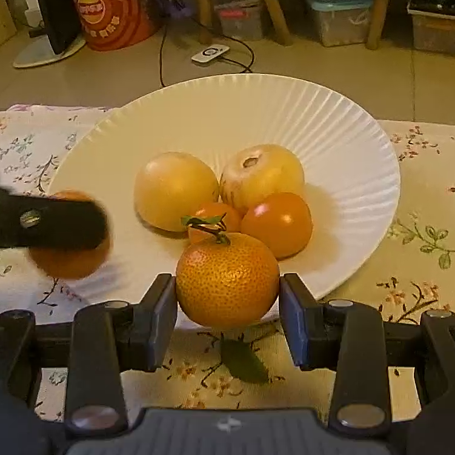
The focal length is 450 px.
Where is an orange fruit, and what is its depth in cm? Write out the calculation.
Position in the image: (225, 284)
Endpoints: (220, 243), (236, 327)
Size in the image = sqrt((236 - 220)**2 + (327 - 243)**2) = 86 px
Real size ~ 2.8 cm
Depth = focal length * real size / size in the image = 450 * 2.8 / 86 = 14.7 cm
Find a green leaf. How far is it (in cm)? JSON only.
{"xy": [239, 358], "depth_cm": 21.3}
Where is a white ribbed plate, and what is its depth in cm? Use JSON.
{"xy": [222, 115], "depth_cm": 32.3}
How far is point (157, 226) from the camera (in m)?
0.26
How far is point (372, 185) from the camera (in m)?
0.24
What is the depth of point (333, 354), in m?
0.10
